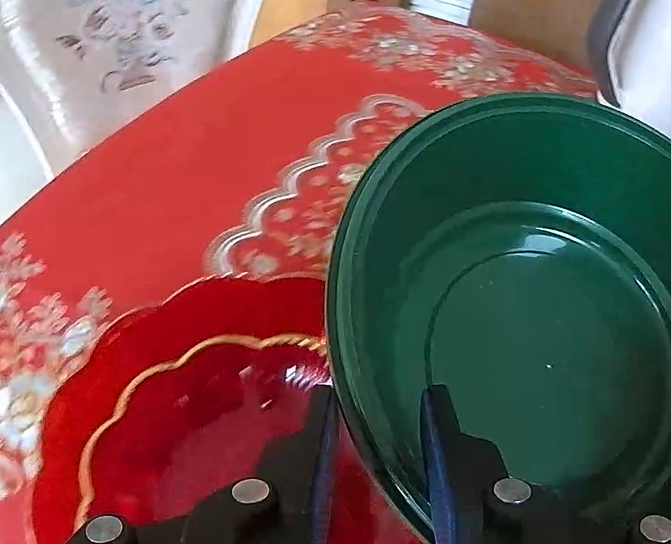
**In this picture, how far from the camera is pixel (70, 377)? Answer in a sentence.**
Its depth is about 7.6 inches.

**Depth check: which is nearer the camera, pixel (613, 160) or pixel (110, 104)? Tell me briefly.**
Pixel (613, 160), it seems.

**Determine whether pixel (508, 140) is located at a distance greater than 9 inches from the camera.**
no

